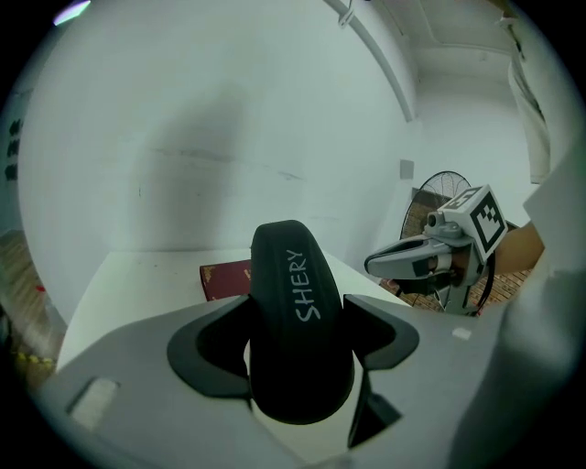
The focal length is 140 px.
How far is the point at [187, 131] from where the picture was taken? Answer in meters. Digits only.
0.246
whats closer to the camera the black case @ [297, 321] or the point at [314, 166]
black case @ [297, 321]
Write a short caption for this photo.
A gripper works above a white table beside a plain white wall.
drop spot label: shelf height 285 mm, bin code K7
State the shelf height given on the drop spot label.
285 mm
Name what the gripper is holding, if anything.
a black case
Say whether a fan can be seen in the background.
Yes, there is a fan in the background on the right.
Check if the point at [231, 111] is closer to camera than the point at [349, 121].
Yes
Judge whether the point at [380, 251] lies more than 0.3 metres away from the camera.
No
